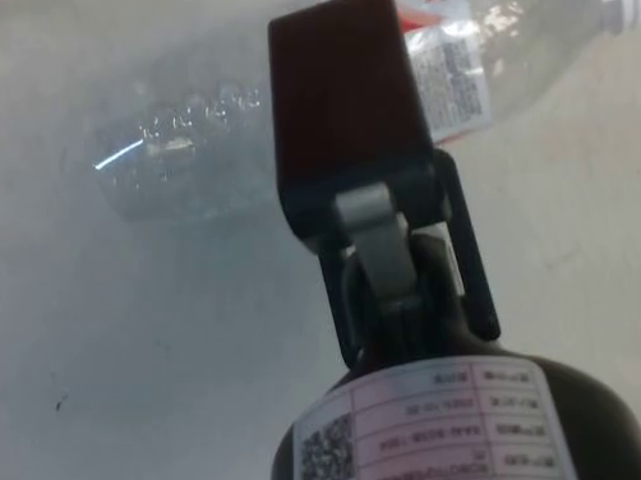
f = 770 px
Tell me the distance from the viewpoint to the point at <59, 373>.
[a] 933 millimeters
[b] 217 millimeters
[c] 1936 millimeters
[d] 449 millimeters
[d] 449 millimeters
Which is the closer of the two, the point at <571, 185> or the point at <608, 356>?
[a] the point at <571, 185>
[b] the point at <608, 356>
[a] the point at <571, 185>
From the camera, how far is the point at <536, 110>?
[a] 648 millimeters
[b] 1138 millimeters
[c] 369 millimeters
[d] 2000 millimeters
[c] 369 millimeters
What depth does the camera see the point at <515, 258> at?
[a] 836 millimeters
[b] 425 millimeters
[b] 425 millimeters
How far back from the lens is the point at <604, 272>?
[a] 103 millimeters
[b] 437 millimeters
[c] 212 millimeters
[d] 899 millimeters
[b] 437 millimeters
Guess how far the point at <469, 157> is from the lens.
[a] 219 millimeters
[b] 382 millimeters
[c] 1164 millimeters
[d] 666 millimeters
[b] 382 millimeters
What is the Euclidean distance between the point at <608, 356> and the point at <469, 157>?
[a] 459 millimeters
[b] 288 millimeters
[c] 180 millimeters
[c] 180 millimeters
